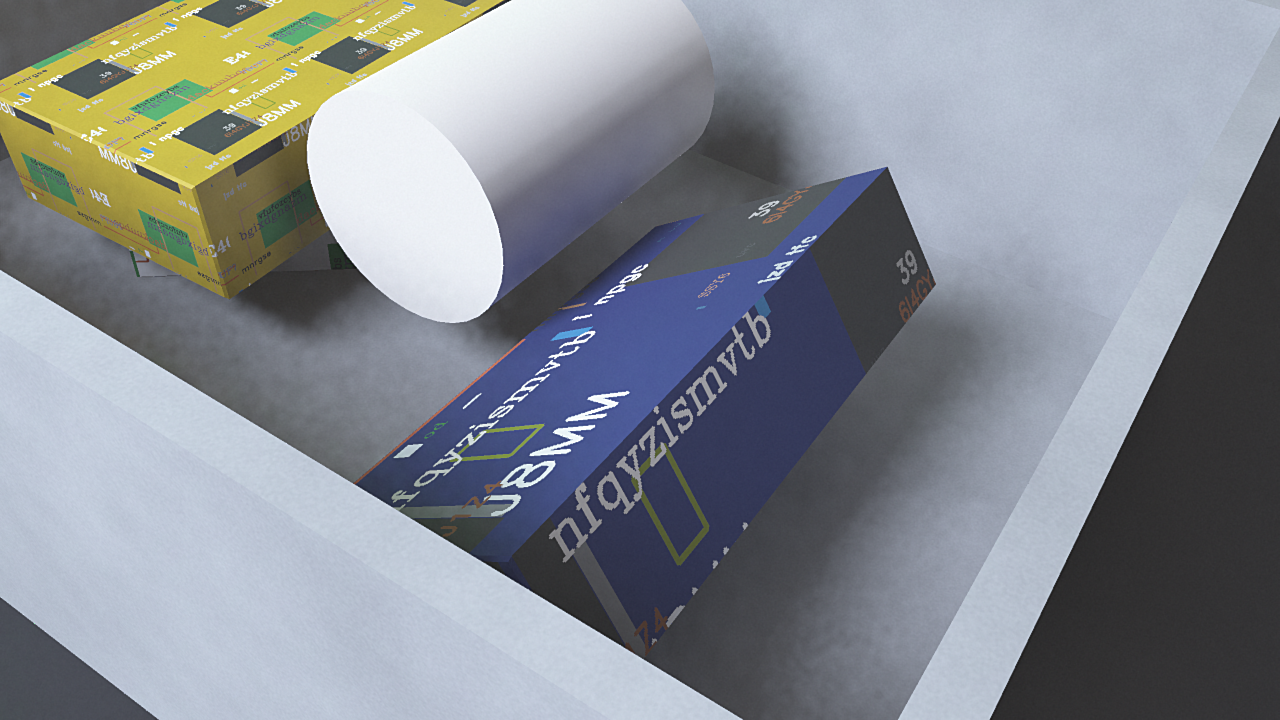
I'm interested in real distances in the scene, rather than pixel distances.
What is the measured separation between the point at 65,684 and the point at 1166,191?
34.5 centimetres

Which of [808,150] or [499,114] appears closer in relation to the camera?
[499,114]

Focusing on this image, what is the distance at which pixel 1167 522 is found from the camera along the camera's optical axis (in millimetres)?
338

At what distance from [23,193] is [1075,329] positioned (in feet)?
1.235

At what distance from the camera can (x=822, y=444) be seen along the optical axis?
348 millimetres

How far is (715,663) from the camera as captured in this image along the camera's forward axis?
28.9 centimetres

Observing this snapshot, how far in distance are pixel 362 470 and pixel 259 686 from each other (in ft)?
0.382

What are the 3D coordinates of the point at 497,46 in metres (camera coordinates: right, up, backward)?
(-0.039, 0.087, -0.319)

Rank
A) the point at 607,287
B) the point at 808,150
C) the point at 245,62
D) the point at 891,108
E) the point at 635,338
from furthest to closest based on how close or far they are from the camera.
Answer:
the point at 808,150, the point at 891,108, the point at 245,62, the point at 607,287, the point at 635,338

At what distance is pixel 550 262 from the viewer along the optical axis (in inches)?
15.99

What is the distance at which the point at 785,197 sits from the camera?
1.095 ft

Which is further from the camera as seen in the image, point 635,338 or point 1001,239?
point 1001,239

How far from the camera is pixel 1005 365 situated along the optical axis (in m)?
0.381

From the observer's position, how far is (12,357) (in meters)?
0.195

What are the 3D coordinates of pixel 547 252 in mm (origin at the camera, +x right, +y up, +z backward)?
(-26, 31, -327)

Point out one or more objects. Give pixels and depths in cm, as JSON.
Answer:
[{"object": "mug", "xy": [505, 144], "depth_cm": 30.1}]

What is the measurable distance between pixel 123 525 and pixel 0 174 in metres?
0.275

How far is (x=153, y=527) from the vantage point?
20.1cm
